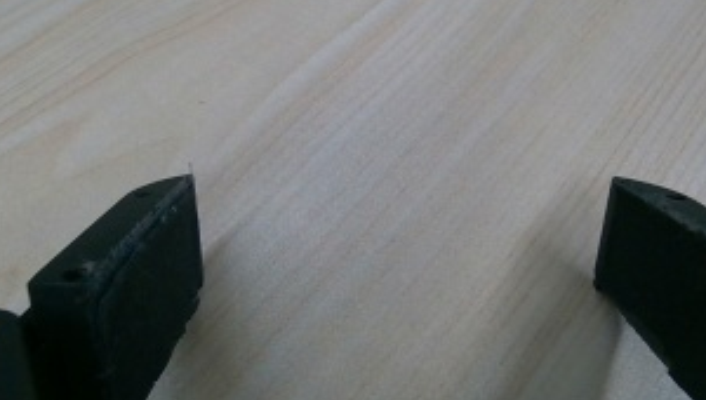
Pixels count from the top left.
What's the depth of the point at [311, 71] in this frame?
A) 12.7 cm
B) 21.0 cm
A) 12.7 cm
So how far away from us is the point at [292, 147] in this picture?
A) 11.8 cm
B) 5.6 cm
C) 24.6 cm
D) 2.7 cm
A) 11.8 cm
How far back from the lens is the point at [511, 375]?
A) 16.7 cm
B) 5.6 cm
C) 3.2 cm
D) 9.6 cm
D) 9.6 cm
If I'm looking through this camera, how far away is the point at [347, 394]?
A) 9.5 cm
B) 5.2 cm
A) 9.5 cm
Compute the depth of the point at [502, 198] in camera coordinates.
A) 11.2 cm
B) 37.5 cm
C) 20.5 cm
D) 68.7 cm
A) 11.2 cm
